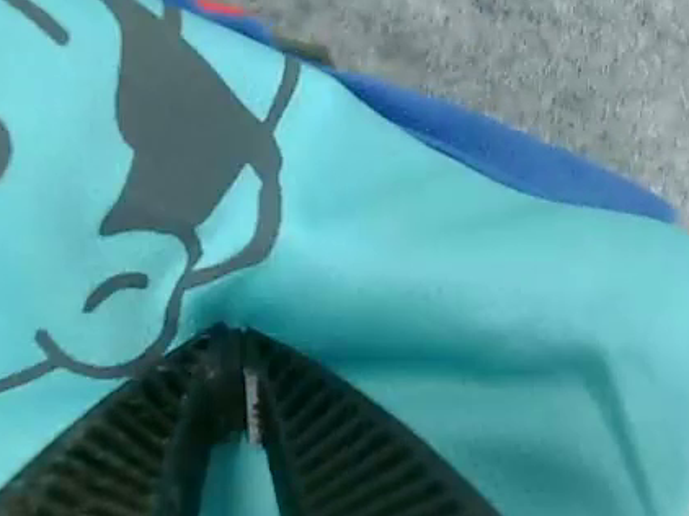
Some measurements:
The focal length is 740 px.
(1) I need the actual distance from the point at <673, 198> to the point at <327, 505>, not the on-screen one. (in millimetres) Leave out the unit.
Solution: 201
(2) camera to the point at <358, 28> distance pls
(in millimetres) Leave out the unit.
Solution: 197
(3) depth from camera for the point at <673, 198>
(in millimetres) Leave out the unit.
Solution: 254
(4) Based on this photo, what's the distance between the point at <554, 69> and the point at <469, 35>, in millimetres? Leave out the unit.
Solution: 31
(5) Find the distance between the point at <554, 69> and the camera. (in millimetres) Leave out the unit.
Solution: 226
(6) what depth is the point at <469, 35> at
(in millimetres) Leave out the unit.
Solution: 212
